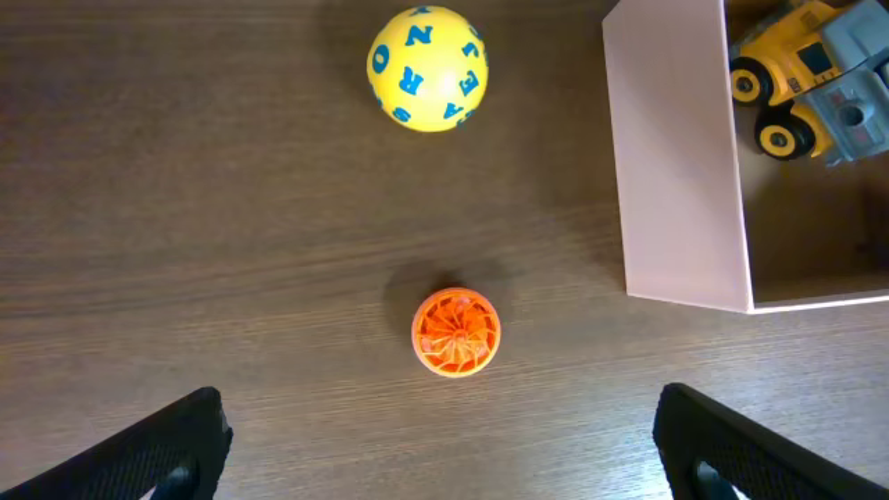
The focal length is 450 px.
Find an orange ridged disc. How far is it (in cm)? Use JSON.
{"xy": [454, 334], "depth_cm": 25.7}
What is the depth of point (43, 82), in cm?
26.1
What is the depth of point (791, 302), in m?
0.209
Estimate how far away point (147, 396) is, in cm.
26.4
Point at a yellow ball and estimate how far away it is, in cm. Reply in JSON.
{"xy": [427, 57], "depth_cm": 22.3}
